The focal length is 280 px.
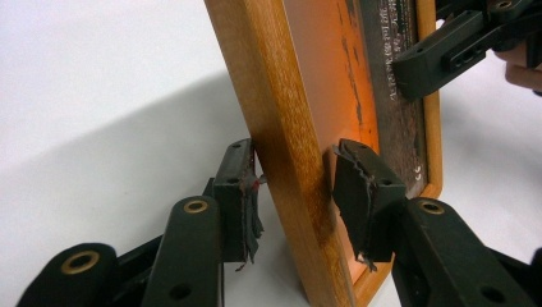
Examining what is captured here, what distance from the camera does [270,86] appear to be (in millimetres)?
76

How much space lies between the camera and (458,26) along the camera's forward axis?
0.132 meters

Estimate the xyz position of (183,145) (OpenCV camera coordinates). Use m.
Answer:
(-0.057, -0.006, 0.180)

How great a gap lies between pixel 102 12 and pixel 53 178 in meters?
0.167

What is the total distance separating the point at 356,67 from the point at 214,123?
0.111 meters

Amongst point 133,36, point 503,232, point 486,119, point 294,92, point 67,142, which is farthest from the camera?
point 486,119

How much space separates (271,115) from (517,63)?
193 mm

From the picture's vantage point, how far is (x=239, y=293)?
0.450 ft

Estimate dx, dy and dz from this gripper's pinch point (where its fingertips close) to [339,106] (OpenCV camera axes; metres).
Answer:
(0.017, -0.026, -0.005)

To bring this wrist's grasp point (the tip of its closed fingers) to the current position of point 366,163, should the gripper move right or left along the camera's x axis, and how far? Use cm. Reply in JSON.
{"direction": "right", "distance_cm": 1.9}

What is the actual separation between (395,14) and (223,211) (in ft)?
0.449

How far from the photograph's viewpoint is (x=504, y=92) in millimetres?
325

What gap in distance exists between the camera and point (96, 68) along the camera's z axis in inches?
7.89

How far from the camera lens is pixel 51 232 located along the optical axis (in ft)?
0.436

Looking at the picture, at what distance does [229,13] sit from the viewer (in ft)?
0.249

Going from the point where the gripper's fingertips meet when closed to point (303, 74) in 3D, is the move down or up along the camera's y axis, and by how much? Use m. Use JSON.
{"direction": "up", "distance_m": 0.034}

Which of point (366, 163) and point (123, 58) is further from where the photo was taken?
point (123, 58)

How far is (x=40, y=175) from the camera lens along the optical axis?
14.7 cm

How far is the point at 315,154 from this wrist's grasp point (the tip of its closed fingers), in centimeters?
2.6

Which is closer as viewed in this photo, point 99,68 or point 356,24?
point 356,24

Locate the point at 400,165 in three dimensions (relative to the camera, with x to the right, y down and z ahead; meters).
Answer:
(0.077, 0.007, 0.165)

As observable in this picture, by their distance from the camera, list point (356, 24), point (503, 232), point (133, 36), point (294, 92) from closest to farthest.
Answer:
1. point (294, 92)
2. point (356, 24)
3. point (503, 232)
4. point (133, 36)

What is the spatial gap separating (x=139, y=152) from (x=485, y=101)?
34.8 centimetres

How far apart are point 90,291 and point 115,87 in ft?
0.587

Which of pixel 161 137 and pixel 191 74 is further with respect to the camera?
pixel 191 74

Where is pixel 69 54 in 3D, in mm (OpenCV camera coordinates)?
(-148, -73, 202)

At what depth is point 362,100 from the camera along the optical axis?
123 mm
